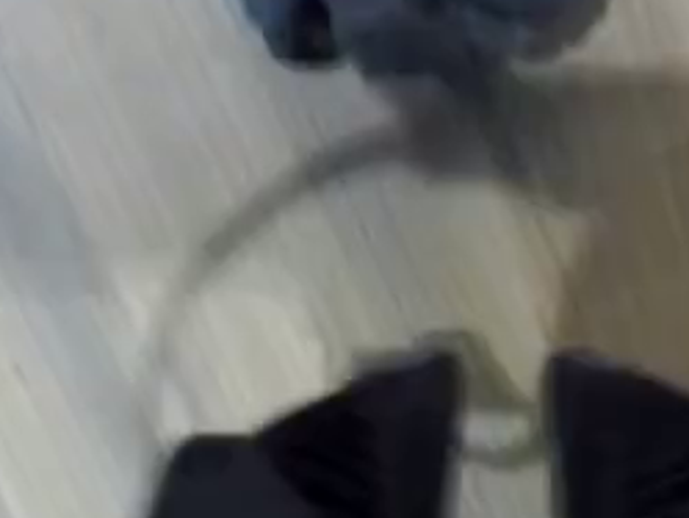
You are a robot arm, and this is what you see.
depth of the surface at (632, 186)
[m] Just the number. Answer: 0.208
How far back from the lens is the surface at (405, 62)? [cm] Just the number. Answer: 16.1
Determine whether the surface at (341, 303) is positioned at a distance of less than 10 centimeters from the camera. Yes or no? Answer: No
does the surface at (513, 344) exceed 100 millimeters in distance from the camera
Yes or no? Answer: Yes
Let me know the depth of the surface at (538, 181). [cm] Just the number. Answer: 21.3
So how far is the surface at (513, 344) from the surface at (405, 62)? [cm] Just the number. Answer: 8.4
